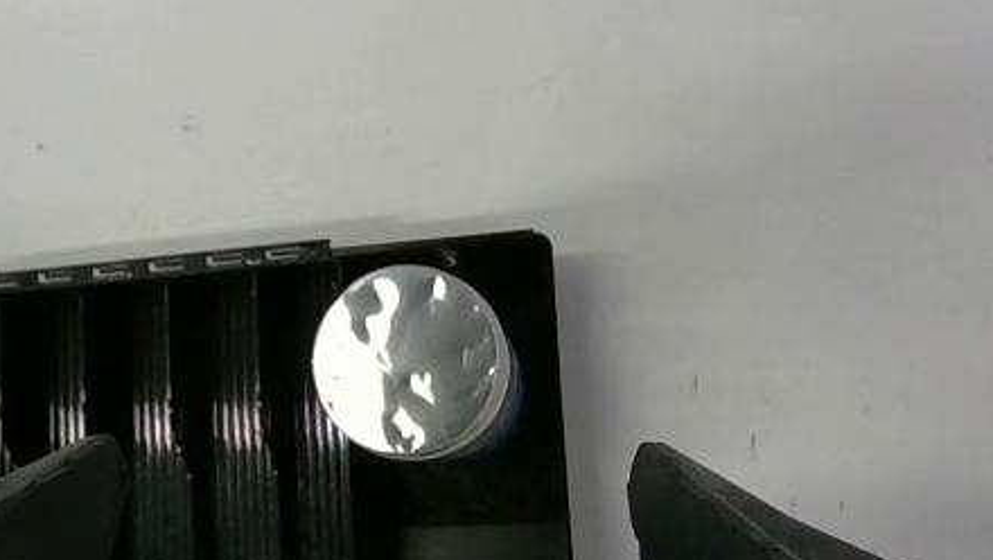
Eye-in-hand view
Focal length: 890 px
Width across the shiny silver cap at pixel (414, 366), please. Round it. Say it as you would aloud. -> Six centimetres
